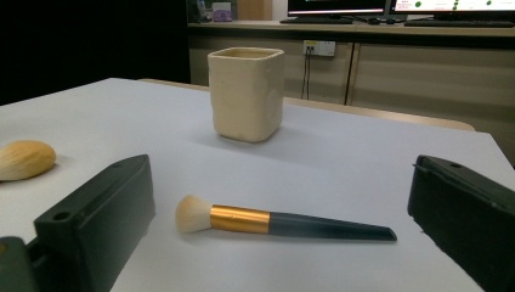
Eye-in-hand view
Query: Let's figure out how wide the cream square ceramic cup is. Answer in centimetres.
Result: approx. 9.4 cm
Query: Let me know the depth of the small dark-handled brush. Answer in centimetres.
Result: approx. 20.4 cm
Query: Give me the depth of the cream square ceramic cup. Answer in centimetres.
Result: approx. 29.9 cm
